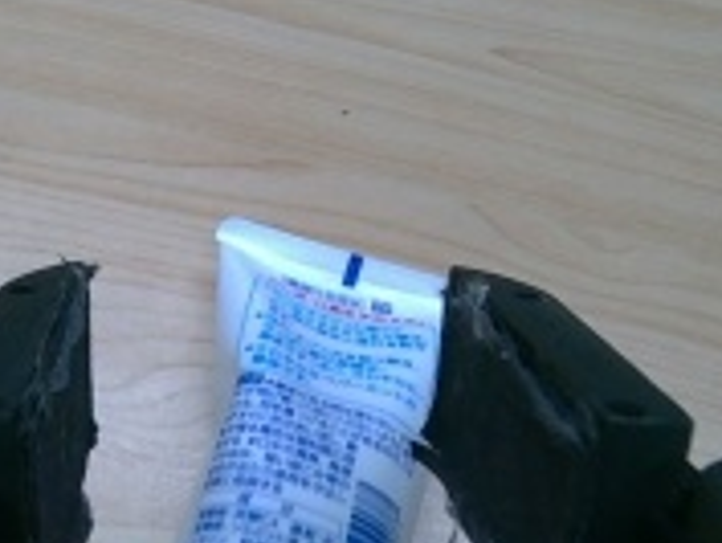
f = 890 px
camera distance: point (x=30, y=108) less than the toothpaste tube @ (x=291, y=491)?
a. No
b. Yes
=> a.
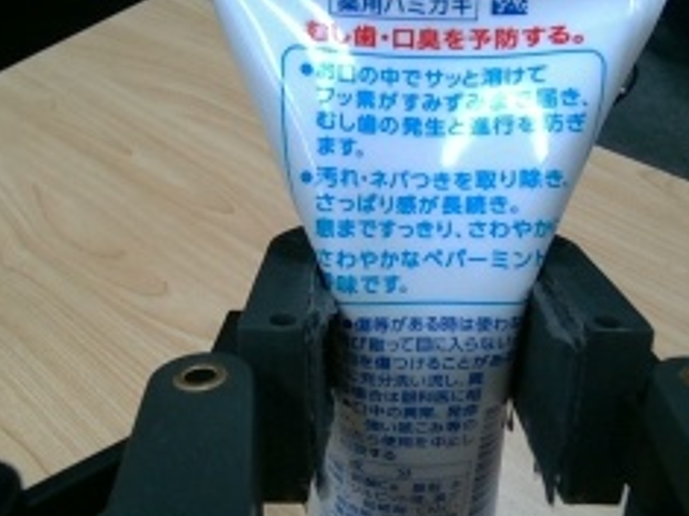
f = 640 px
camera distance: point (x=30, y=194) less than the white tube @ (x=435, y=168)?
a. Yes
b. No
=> b.
